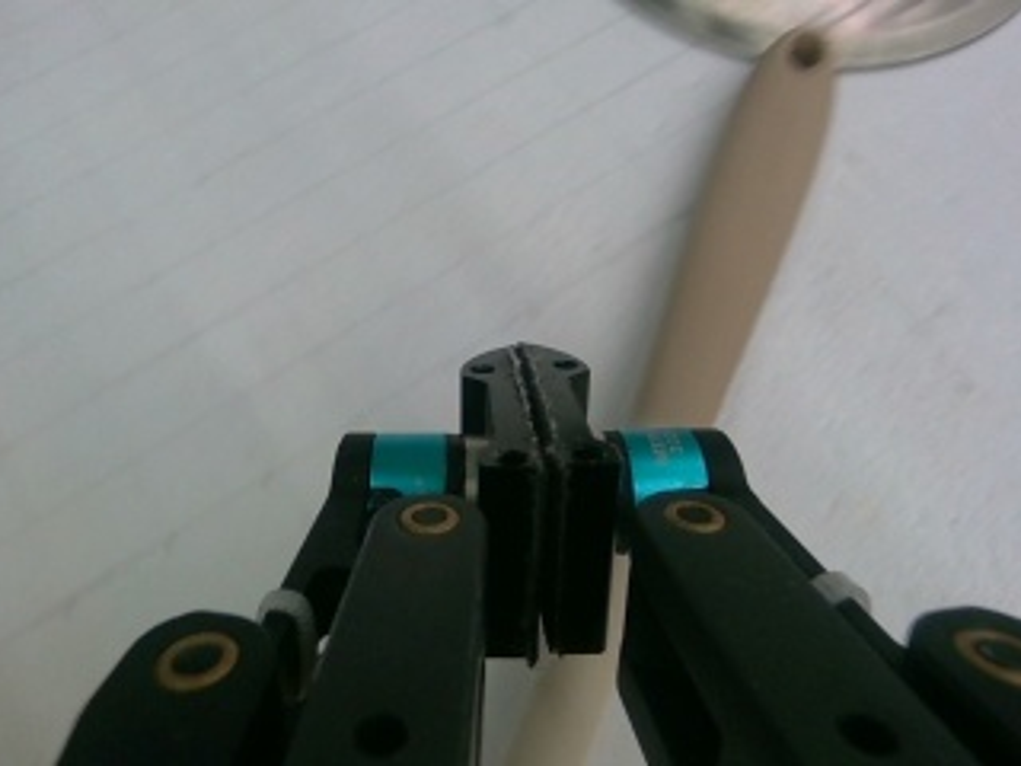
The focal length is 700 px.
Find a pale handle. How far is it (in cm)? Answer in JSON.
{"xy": [764, 164], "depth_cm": 17.4}
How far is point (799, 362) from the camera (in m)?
0.156
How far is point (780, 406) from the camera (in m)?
0.152
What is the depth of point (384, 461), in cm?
8.3
